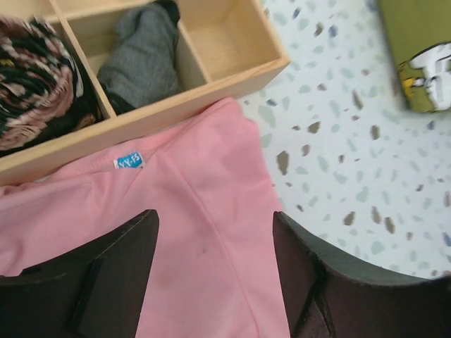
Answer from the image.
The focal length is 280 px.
**What's the forward offset of the blue label near x=134, y=160 from the fingertips along the tool axis in mm? Leave out the unit.**
77

**Does the cloth near x=137, y=77 lie closer than 200 mm to the tips of the claw? Yes or no?**
Yes.

**how far sideways is the blue label near x=134, y=160 from the tool tip
Answer in mm. Leave out the unit. Use signs: + is right.**
-70

